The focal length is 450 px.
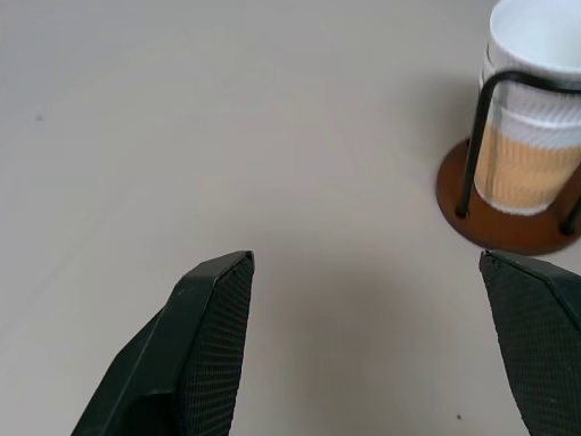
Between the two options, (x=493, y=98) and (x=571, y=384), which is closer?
(x=571, y=384)

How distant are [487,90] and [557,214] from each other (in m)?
0.106

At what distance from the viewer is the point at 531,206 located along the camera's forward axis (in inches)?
10.38

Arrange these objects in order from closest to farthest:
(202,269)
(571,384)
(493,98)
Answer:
(571,384)
(202,269)
(493,98)

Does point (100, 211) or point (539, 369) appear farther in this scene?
point (100, 211)

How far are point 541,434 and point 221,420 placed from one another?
0.055 metres

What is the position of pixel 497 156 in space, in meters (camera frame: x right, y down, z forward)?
(0.116, -0.035, 0.247)

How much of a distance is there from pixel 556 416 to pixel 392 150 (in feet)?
0.896

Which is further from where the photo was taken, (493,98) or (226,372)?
(493,98)

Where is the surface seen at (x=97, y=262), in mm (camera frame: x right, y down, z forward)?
(-136, 32, 324)

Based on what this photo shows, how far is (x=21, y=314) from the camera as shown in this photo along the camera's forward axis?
0.313 m

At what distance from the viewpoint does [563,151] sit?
223 millimetres

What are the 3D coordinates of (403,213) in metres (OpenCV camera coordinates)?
(0.075, -0.003, 0.295)

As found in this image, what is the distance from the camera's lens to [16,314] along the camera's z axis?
0.314 m

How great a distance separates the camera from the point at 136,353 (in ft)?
0.218

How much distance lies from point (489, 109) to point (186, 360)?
0.221m

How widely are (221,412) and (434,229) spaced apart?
235 mm

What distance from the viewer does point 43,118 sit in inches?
16.48

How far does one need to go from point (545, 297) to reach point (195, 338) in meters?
0.058

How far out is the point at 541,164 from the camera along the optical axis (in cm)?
23.3

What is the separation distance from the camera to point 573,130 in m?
0.211

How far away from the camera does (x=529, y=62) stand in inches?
7.77

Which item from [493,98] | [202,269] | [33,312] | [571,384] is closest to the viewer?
[571,384]
